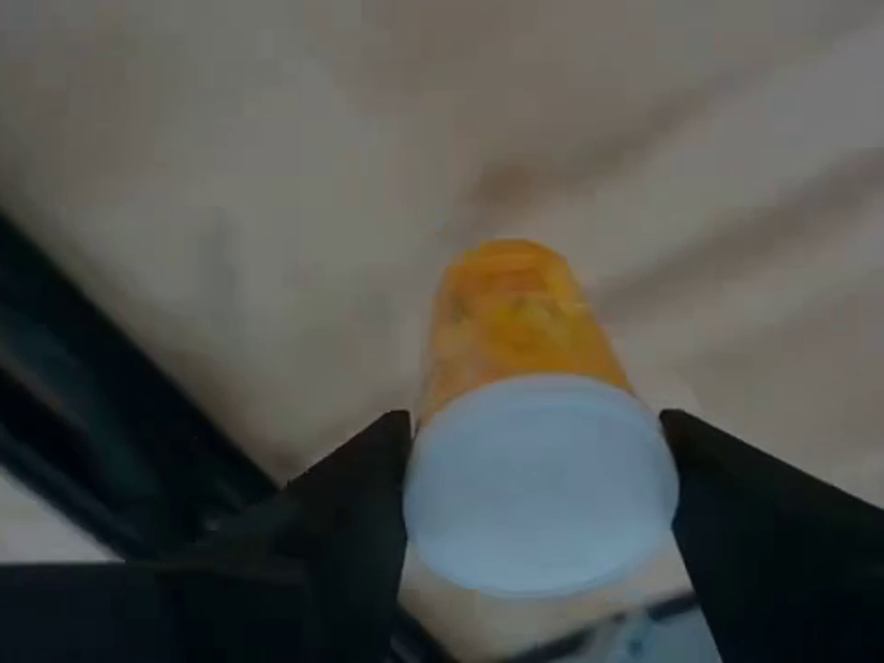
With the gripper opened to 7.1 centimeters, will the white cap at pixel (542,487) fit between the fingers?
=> Yep
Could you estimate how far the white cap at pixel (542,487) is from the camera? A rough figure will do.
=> 3 inches
